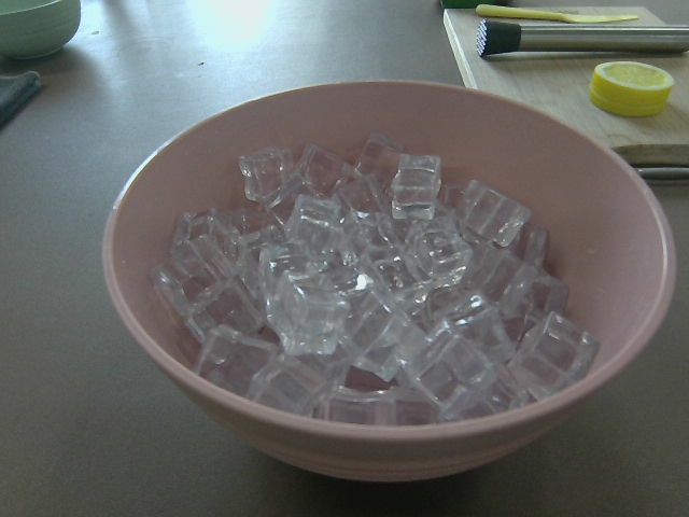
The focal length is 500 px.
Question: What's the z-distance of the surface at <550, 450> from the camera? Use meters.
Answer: The camera is 0.214 m from the surface at <550, 450>.

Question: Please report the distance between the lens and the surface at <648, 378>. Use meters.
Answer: Its depth is about 0.239 m.

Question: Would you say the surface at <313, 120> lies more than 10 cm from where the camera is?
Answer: yes

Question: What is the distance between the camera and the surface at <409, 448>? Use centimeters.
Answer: Around 12.4 cm.

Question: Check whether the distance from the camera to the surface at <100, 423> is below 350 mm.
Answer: yes

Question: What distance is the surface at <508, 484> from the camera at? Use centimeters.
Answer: Roughly 20.4 cm from the viewpoint.

